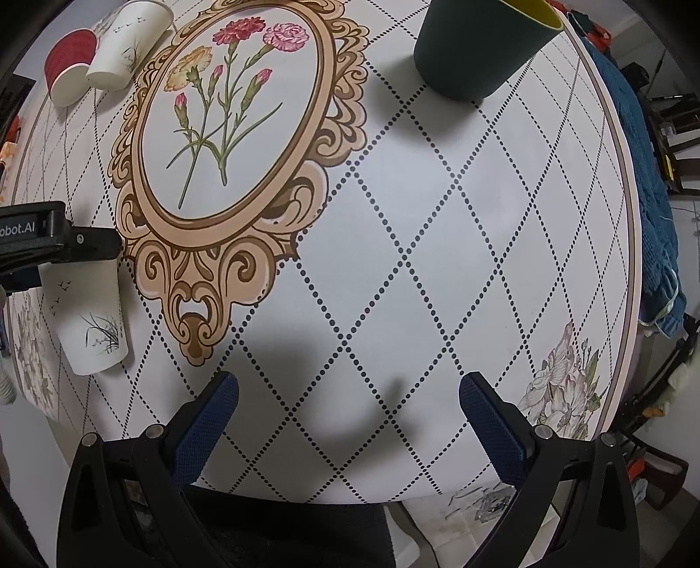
[request] Depth check: which is nearer the camera, the point at <184, 412> or the point at <339, 350>?
[reply] point at <184, 412>
[request] How far does the camera sit from the point at <239, 465>? Report lengths in centimeters. Just the number.
[reply] 17.1
[request] camera to the point at <306, 434> distance pls
Report lengths in centimeters. Just the number.
[reply] 17.0
[request] In this picture, how far from the camera is the point at <442, 231>? Report lengths in centimeters. Just the number.
[reply] 15.9
[request] i need the depth for the point at <467, 370>
Report lengths in centimeters. Just the number.
[reply] 17.0
[request] What's the z-distance of the point at <512, 201> from the camera? Report lengths in centimeters. Just the number.
[reply] 15.9
